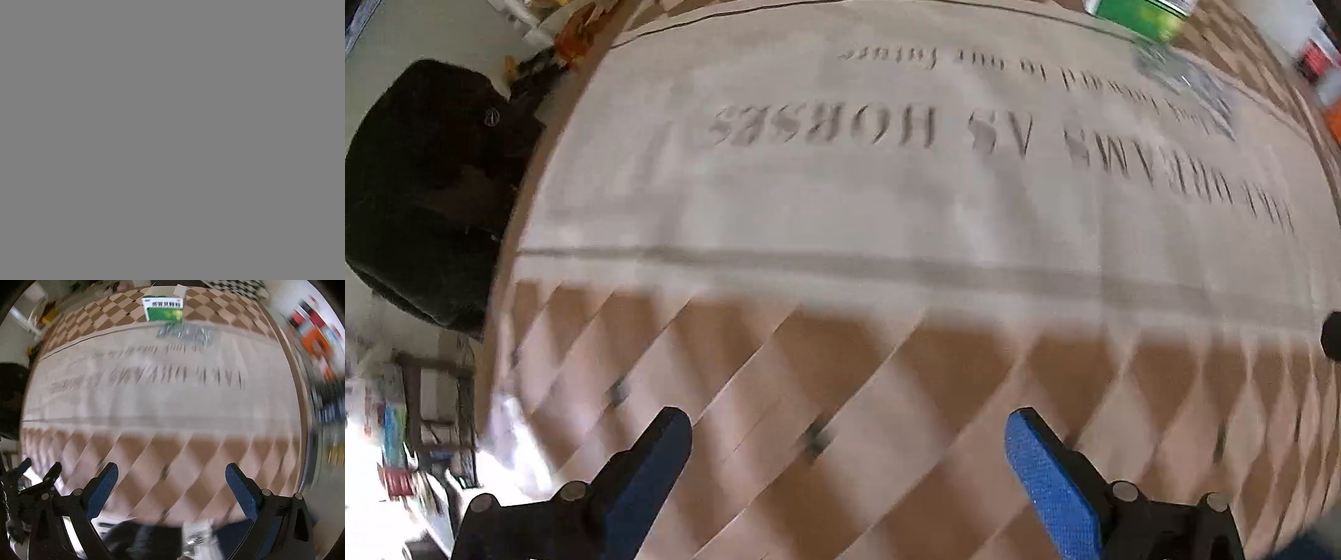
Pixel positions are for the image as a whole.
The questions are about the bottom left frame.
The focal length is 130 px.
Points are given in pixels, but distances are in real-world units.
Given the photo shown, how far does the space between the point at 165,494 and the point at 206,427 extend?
0.13 m

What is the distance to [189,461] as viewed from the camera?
0.20m

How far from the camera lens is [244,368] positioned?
0.705ft

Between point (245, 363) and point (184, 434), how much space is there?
188 mm

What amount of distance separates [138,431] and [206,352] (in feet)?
0.64

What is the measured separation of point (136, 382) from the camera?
0.22 metres

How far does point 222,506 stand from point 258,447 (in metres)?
0.12

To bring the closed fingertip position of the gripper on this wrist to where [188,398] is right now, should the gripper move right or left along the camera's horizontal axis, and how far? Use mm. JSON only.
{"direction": "right", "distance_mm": 26}

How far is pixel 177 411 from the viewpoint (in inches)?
8.39

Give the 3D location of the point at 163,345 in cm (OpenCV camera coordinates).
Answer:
(-1.6, -15.9, 22.6)

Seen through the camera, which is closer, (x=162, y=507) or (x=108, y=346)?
(x=162, y=507)

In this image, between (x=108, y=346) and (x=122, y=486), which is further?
(x=108, y=346)

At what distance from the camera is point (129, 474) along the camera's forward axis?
0.21 meters

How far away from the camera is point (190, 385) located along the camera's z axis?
0.22 meters

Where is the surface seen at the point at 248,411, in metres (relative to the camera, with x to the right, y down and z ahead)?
(0.135, -0.026, 0.208)

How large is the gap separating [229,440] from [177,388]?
0.12 meters

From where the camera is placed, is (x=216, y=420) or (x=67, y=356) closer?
(x=216, y=420)

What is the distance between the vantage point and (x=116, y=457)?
210 mm

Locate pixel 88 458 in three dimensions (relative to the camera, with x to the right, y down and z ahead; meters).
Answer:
(-0.157, 0.061, 0.212)

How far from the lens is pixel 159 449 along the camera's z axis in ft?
0.69

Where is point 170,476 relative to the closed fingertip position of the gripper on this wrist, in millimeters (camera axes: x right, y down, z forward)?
(-3, 44, 75)

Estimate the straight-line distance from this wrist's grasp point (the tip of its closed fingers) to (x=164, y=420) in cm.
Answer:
9.6

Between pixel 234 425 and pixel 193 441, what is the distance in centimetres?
7.6

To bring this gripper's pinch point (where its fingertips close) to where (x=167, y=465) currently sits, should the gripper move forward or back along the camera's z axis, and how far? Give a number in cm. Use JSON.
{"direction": "forward", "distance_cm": 7.7}

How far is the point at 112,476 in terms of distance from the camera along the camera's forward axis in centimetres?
9.5
